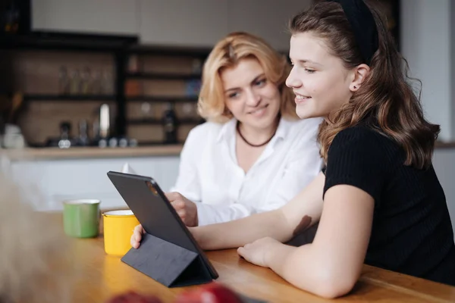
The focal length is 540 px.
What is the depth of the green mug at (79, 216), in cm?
136.6
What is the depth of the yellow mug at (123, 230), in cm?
118.2
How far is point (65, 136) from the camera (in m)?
4.773
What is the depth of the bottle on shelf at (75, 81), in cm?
510.9
